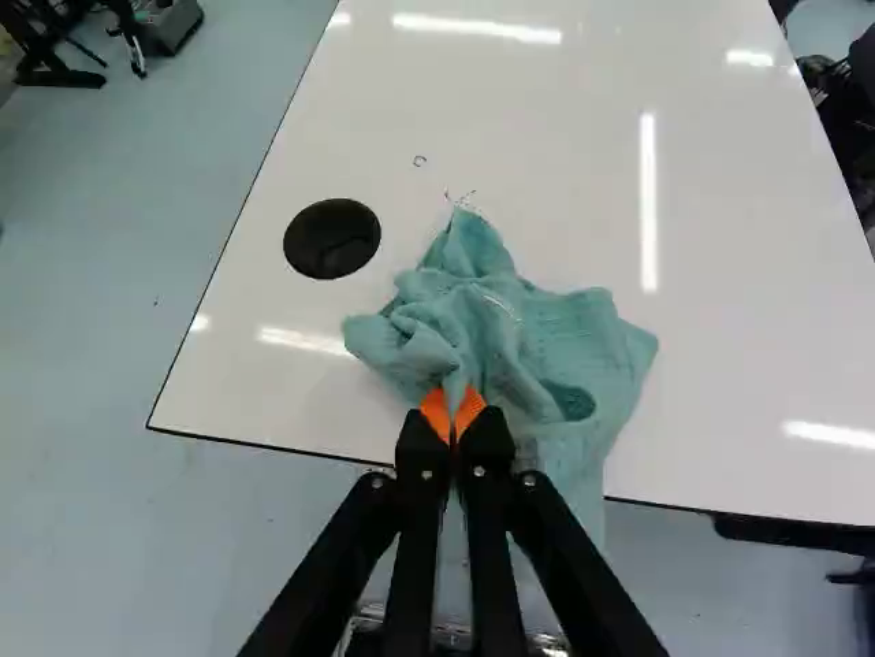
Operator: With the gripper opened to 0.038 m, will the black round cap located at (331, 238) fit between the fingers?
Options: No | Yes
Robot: No
